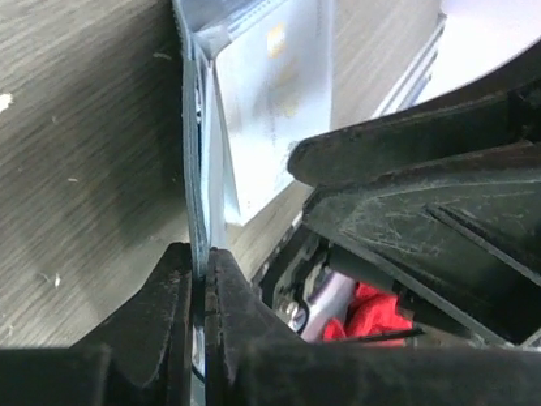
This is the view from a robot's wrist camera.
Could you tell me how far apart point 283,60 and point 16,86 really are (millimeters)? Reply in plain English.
Roughly 93 mm.
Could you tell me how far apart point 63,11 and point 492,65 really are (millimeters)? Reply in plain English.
Roughly 571 mm.
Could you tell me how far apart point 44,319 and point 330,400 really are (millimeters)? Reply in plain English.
Roughly 152 mm.
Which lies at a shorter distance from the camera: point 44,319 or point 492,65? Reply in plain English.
Point 44,319 is nearer.
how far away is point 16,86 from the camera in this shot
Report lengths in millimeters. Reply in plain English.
Around 124 mm.
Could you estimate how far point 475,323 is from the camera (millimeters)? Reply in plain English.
186 mm from the camera.
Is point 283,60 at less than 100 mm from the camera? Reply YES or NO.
NO.
